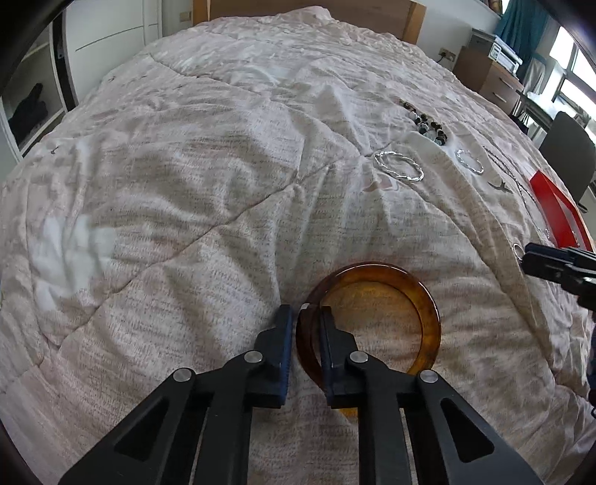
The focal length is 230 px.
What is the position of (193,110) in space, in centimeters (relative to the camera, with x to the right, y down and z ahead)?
(-9.3, -12.1, 15.0)

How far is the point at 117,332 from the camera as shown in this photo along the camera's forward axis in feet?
0.25

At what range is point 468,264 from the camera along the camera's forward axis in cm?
12.1

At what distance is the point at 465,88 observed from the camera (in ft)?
2.05

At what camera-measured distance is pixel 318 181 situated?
125 mm

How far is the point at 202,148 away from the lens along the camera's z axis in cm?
12.6

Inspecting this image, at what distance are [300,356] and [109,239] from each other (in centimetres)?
12.2

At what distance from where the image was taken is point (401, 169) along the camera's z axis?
0.509 feet

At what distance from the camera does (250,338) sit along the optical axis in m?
0.09

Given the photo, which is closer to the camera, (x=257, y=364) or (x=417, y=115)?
(x=257, y=364)

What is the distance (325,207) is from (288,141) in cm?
5.7

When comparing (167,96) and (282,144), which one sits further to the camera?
(167,96)

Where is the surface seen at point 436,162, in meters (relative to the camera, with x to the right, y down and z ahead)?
(0.117, -0.080, 0.165)

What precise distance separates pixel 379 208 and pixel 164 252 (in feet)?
0.39

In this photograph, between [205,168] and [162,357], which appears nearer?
[162,357]

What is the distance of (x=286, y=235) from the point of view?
4.28 inches

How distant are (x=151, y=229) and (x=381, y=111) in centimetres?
24.8
